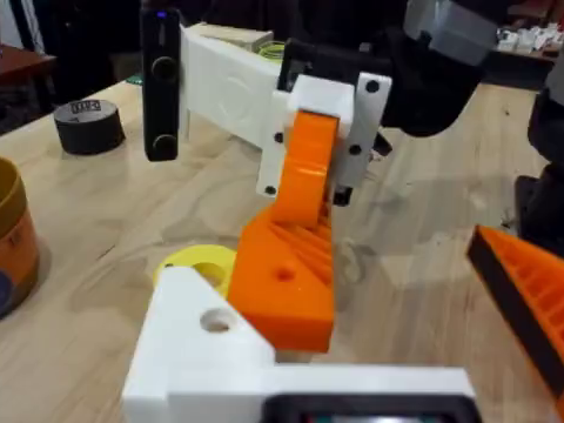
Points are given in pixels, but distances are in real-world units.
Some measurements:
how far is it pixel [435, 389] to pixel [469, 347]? 0.282 meters
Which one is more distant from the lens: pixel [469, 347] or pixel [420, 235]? Pixel [420, 235]
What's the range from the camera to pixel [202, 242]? 0.442 meters
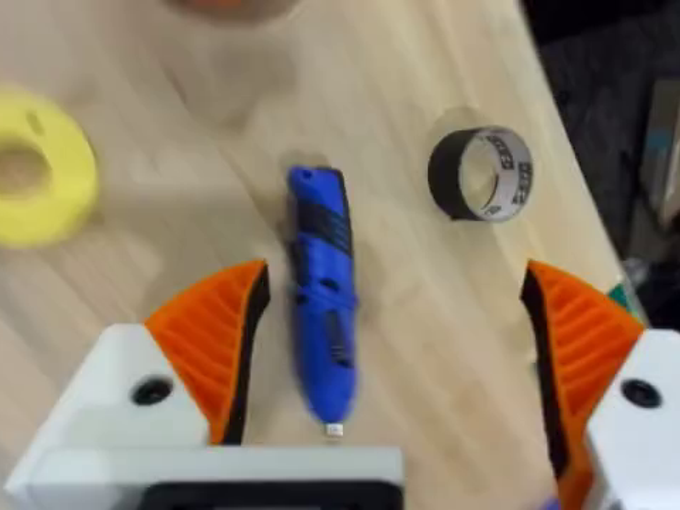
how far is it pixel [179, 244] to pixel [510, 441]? 0.400 meters
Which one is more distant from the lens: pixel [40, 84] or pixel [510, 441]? Pixel [510, 441]
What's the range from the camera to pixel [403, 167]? 0.460 meters
